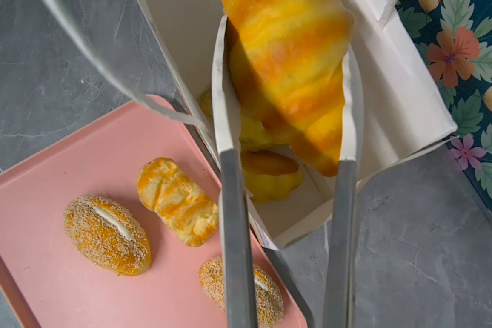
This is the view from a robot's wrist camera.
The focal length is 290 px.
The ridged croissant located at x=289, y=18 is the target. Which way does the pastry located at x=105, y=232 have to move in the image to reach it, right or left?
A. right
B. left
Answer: A
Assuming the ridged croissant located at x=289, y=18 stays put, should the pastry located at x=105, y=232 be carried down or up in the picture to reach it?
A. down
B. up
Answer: B
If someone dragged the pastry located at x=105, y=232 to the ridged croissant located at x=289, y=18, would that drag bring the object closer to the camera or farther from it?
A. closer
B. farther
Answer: A
